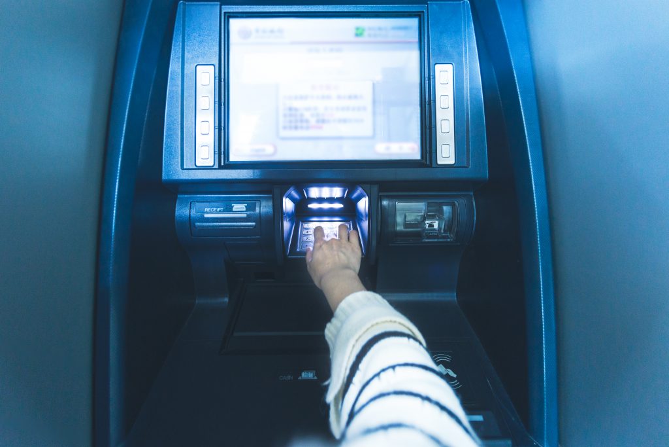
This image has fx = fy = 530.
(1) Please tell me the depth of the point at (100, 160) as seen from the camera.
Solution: It's roughly 28.4 inches from the lens.
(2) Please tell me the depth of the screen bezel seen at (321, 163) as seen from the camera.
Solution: It's roughly 32.9 inches from the lens.
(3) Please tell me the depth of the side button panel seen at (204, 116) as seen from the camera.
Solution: It's roughly 32.9 inches from the lens.
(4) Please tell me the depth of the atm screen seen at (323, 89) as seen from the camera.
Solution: It's roughly 32.8 inches from the lens.
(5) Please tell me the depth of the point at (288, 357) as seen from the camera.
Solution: It's roughly 33.6 inches from the lens.
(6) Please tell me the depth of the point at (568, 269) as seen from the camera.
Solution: It's roughly 27.4 inches from the lens.
